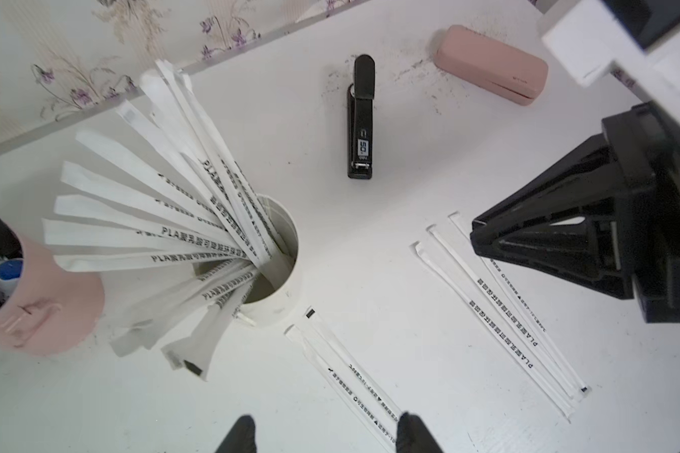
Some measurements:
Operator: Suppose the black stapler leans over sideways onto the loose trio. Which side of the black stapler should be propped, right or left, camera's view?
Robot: right
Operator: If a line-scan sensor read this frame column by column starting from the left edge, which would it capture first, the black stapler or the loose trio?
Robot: the black stapler
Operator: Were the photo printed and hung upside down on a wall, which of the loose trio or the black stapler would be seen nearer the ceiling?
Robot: the loose trio
